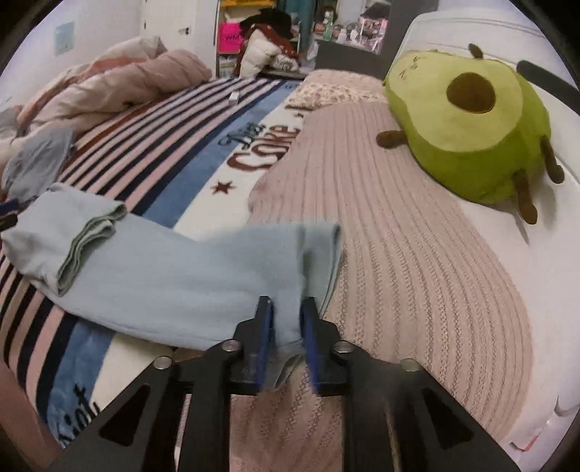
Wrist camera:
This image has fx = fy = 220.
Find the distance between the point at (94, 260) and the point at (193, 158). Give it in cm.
about 26.7 centimetres

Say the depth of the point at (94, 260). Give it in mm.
about 208 millimetres

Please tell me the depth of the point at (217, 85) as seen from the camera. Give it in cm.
about 78.3 centimetres

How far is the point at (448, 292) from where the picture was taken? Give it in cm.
about 12.7 centimetres

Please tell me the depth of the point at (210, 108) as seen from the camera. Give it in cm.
about 58.4 centimetres

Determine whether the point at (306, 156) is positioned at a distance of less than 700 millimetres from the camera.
yes

